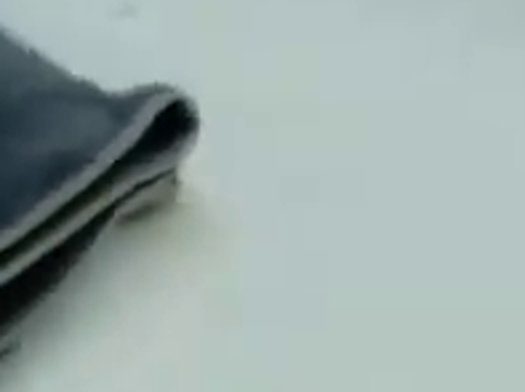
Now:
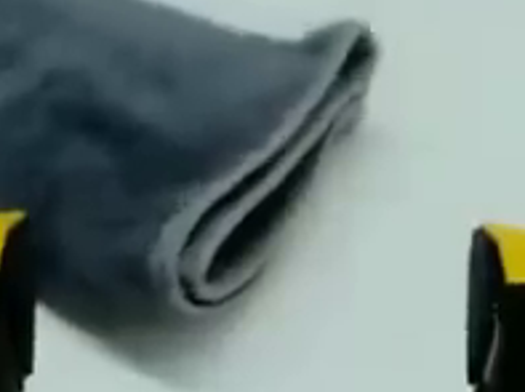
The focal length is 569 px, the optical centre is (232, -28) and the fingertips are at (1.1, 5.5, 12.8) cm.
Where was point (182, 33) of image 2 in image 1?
[11, 67]
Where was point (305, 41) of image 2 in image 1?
[125, 98]
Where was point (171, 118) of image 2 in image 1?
out of view
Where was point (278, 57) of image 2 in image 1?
[89, 112]
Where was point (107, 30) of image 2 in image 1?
out of view
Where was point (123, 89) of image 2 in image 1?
out of view
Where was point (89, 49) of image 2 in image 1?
out of view
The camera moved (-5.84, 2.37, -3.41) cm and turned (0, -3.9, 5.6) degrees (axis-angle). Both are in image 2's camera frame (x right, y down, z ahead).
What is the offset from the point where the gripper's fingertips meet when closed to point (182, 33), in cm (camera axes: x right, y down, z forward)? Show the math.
In image 1: (11, 67)
Lens distortion: too large to triangulate
Depth by eye ~ 30.3 cm
Right of the camera = (x - centre x) * depth / focal length = (182 - 232) * 30.3 / 569 = -2.7 cm
Down from the camera = (y - centre y) * depth / focal length = (33 - (-28)) * 30.3 / 569 = 3.2 cm
Offset = (right, down, depth) - fingertips = (-2.7, 3.2, 30.3) - (1.1, 5.5, 12.8) = (-3.8, -2.3, 17.5) cm
Would closing now pinch that exact spot? no
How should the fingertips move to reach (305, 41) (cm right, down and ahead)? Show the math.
In image 1: (125, 98)
Lens distortion: small
With the camera's turn undone = (125, 98) rotated by (0, 3.9, -5.6) degrees = (177, 105)
Disparity in x = 177 - 305 = -128 px
Pixels from centre = 177 - 232 = -55 px
Depth = (focal length * move right - pixels from centre * move ahead) / disparity = (569 * (-5.84) - (-55) * (-3.41)) / (-128) = (-3322.96 - 187.55) / (-128) = -3510.51 / (-128) = 27.4 cm
Right of the camera = (x - centre x) * depth / focal length = (305 - 232) * 27.4 / 569 = 3.5 cm
Down from the camera = (y - centre y) * depth / focal length = (41 - (-28)) * 27.4 / 569 = 3.3 cm
Offset = (right, down, depth) - fingertips = (3.5, 3.3, 27.4) - (1.1, 5.5, 12.8) = (2.4, -2.2, 14.6) cm
Would closing now pinch that exact spot? no
